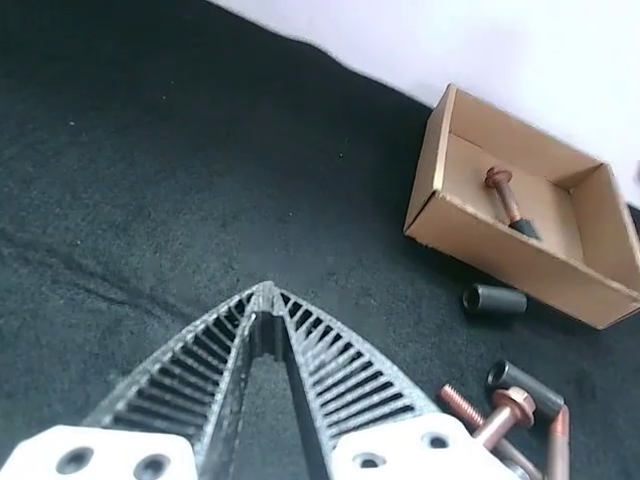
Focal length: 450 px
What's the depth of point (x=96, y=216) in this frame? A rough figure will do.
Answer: approximately 296 mm
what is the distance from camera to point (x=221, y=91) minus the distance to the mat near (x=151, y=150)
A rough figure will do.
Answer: approximately 96 mm
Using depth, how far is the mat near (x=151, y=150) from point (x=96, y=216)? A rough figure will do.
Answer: approximately 85 mm
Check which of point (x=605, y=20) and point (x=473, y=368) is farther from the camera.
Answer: point (x=605, y=20)
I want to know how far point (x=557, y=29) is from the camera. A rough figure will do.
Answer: approximately 492 mm
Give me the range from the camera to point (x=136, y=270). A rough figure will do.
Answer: approximately 274 mm
